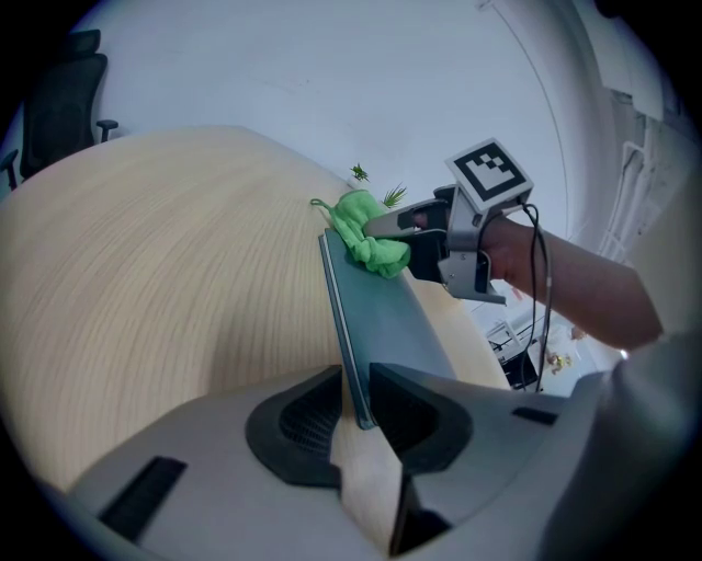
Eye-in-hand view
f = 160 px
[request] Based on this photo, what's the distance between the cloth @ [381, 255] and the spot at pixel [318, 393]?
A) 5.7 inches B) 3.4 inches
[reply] A
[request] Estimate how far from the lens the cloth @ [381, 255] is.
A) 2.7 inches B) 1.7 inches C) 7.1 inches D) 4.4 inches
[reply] C
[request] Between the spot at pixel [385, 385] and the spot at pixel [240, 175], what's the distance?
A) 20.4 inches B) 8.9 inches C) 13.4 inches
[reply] C
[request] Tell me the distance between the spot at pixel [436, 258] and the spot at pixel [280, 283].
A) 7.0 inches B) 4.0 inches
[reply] A
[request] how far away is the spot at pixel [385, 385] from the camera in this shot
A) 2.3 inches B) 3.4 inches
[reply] B
